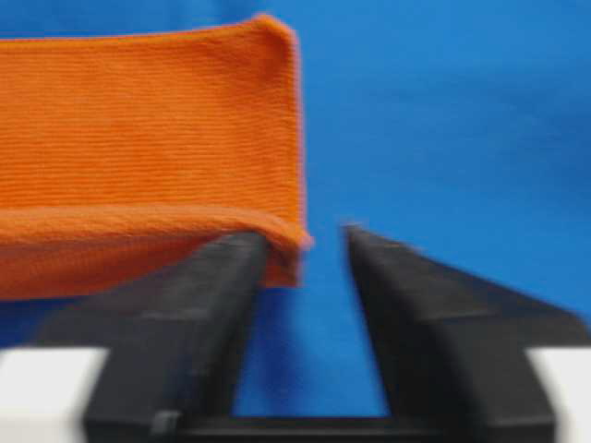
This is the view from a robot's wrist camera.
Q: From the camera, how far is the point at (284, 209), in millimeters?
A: 205 mm.
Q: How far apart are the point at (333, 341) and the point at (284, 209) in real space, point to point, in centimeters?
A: 4.9 cm.
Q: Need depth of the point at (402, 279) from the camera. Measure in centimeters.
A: 11.9 cm.
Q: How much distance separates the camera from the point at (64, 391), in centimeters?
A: 8.9 cm.
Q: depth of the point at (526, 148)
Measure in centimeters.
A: 23.1 cm.
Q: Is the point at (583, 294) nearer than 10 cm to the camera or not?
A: No.
